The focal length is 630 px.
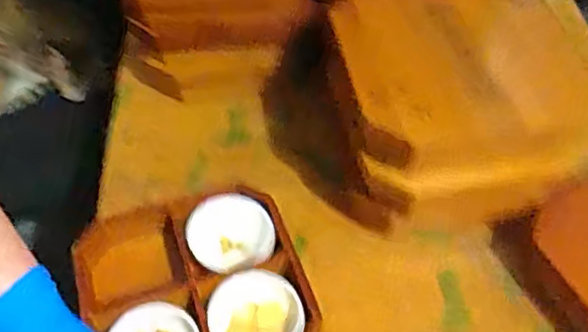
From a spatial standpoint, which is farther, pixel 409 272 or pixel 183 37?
pixel 183 37

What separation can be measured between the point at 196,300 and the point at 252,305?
0.195 feet

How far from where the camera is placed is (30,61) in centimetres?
113.7

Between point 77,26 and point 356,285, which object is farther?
point 77,26

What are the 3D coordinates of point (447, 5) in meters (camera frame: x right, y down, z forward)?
(0.172, -0.180, 0.704)

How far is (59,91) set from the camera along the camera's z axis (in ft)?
3.786

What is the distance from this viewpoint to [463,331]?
2.031 feet

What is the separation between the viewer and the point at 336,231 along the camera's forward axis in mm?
706

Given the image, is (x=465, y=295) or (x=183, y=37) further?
(x=183, y=37)

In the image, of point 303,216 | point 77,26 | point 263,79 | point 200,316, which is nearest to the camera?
point 200,316

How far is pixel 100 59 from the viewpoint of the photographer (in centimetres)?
122.9

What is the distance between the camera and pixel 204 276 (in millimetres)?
598

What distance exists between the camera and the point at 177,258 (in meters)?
0.623

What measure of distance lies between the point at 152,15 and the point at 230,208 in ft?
0.802

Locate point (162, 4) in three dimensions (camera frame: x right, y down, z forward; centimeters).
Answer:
(-14.8, -18.1, 70.3)

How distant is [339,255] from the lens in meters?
0.691

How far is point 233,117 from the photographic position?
0.811 metres

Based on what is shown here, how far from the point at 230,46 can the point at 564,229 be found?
16.38 inches

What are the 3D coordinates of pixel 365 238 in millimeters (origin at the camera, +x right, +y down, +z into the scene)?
(79, 80, 696)

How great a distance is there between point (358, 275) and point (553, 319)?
196mm

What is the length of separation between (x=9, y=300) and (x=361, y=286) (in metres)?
0.382

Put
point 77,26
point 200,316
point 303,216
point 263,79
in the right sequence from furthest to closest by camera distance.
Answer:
point 77,26, point 263,79, point 303,216, point 200,316

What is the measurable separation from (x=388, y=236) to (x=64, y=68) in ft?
2.395
